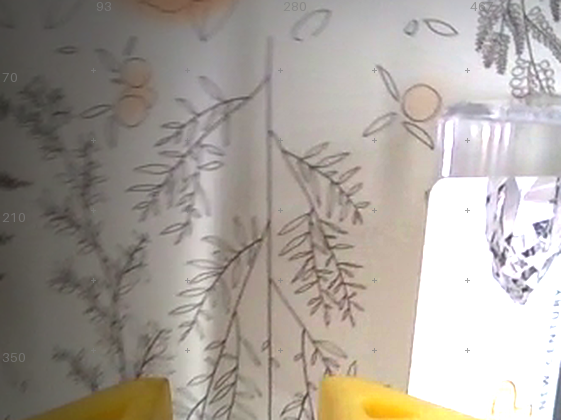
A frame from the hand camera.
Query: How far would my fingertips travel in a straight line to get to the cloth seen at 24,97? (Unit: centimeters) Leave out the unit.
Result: 13
